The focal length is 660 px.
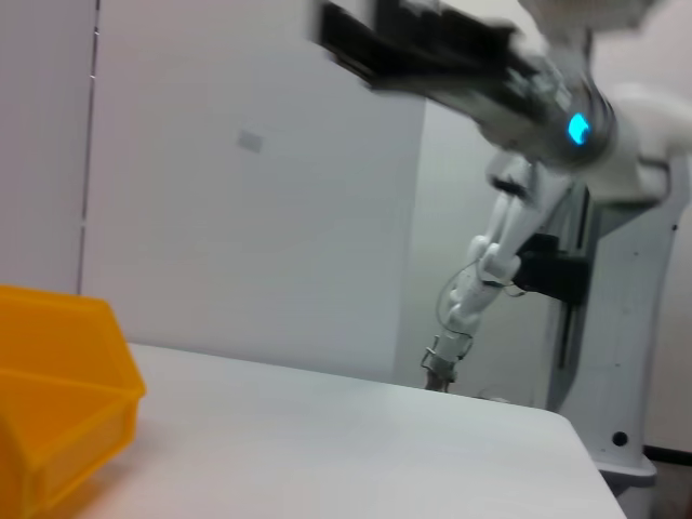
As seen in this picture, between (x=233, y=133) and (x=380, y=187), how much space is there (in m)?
0.188

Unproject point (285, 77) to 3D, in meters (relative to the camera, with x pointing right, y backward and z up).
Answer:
(-0.061, -0.775, 0.217)

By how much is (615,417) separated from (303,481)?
5.850 ft

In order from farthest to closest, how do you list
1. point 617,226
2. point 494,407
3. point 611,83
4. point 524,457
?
point 611,83 → point 617,226 → point 494,407 → point 524,457

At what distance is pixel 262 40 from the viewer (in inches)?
30.48

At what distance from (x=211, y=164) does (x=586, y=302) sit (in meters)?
1.484

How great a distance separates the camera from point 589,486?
54.5 centimetres

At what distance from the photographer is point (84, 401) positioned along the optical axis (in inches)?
18.31

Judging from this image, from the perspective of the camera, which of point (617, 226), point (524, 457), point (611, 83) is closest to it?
point (524, 457)

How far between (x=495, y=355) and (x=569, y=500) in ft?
7.187

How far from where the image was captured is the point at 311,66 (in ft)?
2.526

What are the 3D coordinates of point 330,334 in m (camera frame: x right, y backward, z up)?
(-0.010, -0.797, -0.088)

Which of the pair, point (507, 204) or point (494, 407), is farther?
point (507, 204)

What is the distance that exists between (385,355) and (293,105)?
1.039 feet

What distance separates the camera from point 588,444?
203.3cm

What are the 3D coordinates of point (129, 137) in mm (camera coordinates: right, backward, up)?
(-255, -807, 152)

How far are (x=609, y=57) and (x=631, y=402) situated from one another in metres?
1.320

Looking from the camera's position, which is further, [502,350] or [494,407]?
[502,350]

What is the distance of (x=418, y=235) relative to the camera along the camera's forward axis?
8.850 ft

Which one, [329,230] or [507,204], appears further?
[507,204]

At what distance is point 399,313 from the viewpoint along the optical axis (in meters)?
0.781

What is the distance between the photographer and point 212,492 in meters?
0.462

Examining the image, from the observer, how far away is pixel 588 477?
563mm
